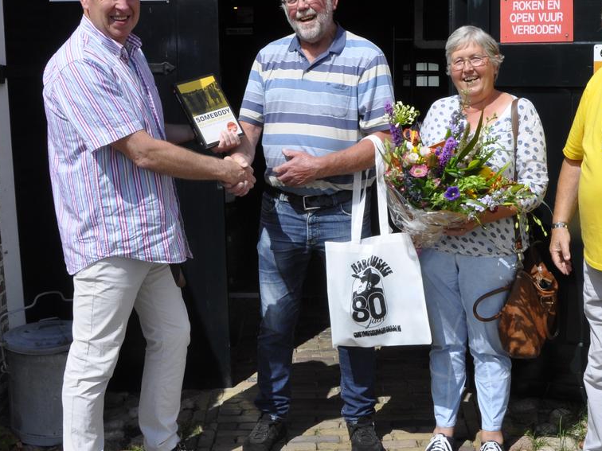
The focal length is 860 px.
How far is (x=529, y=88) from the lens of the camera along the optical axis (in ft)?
13.9

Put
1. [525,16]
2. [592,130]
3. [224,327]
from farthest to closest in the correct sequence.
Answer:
[224,327]
[525,16]
[592,130]

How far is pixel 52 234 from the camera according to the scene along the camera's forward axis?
4870 millimetres

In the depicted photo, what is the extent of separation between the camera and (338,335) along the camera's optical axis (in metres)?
3.82

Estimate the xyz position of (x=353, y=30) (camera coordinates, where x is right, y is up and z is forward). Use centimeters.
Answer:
(48, 178, 782)

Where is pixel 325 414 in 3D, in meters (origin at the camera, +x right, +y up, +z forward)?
(0.13, -1.01, 4.65)

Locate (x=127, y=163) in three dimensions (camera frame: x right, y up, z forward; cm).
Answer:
(-69, 25, 349)

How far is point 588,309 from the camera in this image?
355cm

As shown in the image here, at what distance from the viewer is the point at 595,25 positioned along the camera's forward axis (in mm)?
4051

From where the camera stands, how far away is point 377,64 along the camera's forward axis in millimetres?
3809

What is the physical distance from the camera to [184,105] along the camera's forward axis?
378cm

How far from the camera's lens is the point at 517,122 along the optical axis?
3.61 meters

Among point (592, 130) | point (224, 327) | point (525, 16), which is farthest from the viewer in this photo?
point (224, 327)

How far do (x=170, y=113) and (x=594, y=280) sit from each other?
245 cm

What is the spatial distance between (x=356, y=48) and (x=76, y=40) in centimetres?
118

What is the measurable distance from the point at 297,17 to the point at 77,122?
1.04m

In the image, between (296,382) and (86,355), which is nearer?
(86,355)

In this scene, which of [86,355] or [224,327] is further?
[224,327]

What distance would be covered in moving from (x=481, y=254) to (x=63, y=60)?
190 cm

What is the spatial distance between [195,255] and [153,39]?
119cm

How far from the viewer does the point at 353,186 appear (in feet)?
12.8

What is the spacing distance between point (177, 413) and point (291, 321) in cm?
66
